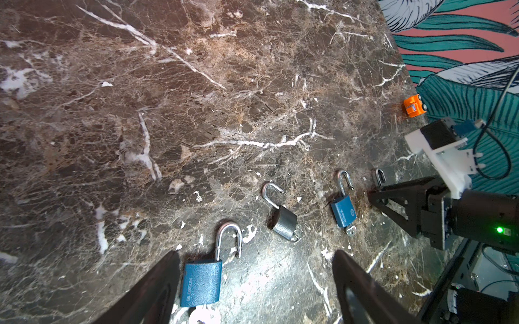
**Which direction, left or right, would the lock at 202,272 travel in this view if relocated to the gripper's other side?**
Right

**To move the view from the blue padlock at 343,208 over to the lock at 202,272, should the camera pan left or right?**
Left

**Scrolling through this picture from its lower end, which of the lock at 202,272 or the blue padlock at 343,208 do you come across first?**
The lock

